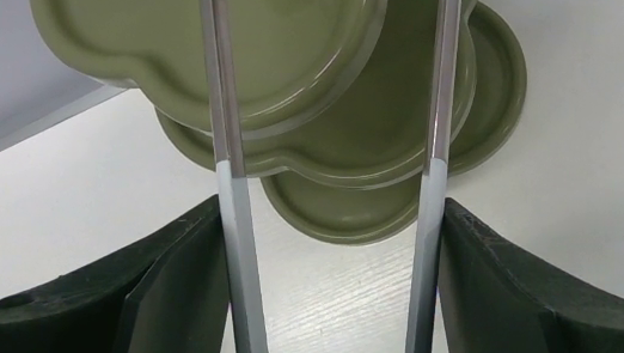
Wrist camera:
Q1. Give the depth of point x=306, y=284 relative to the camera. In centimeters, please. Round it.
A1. 45

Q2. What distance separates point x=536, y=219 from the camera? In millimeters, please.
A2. 397

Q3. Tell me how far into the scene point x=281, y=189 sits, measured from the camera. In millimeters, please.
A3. 458

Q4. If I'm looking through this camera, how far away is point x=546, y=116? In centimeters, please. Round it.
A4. 41

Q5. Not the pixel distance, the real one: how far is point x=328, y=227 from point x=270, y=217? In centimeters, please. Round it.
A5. 6

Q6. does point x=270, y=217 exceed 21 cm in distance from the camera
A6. yep

